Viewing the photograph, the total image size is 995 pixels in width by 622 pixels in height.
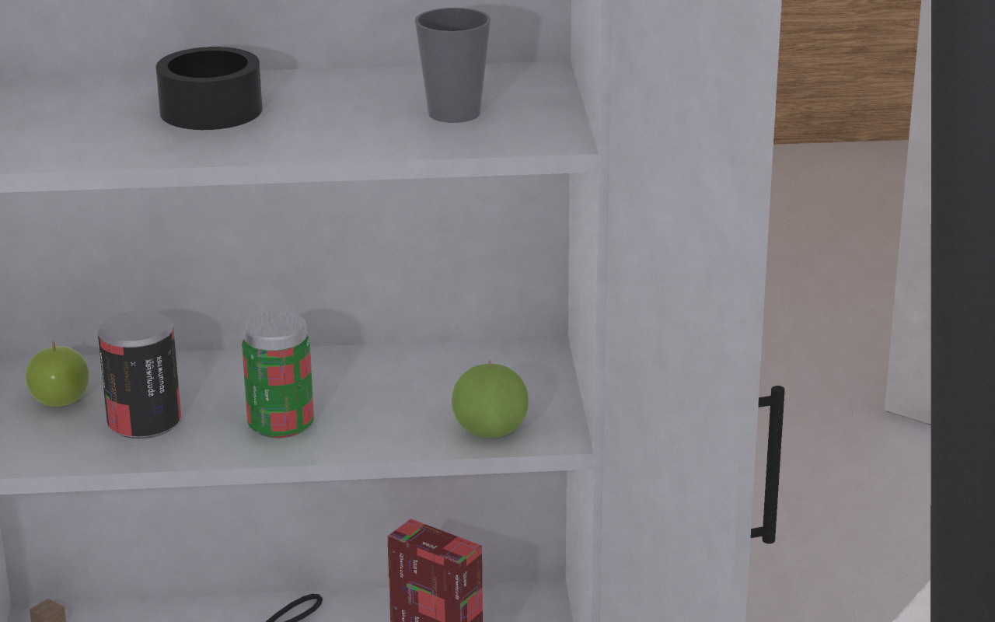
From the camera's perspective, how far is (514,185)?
2147 mm

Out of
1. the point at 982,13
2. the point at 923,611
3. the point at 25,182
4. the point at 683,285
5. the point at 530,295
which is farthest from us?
the point at 530,295

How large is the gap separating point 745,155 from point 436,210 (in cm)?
65.6

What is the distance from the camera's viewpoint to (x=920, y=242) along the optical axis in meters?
2.62

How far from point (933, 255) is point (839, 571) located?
6.803ft

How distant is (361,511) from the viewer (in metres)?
2.31

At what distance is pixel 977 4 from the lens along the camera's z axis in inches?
14.17

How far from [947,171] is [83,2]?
1.74m

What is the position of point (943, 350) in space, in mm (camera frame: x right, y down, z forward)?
(87, 8, 398)

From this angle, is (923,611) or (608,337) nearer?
(923,611)

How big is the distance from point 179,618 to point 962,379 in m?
2.00

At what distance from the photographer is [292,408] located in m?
2.02

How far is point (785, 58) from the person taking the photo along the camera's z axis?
3.54 meters

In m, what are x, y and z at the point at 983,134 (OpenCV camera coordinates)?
(0.088, -0.032, 0.369)

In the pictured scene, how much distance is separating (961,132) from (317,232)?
1.80 metres

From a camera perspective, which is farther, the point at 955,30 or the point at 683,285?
the point at 683,285

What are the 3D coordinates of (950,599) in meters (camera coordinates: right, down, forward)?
(0.092, 0.059, 0.417)

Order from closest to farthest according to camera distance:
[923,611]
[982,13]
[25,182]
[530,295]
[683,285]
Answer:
[982,13] < [923,611] < [683,285] < [25,182] < [530,295]

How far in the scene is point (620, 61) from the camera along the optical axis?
179.9 centimetres

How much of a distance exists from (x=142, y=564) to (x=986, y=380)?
6.623 ft

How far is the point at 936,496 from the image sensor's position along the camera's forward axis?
0.41m

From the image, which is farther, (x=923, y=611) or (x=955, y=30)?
(x=923, y=611)

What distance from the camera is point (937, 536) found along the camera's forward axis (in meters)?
0.42
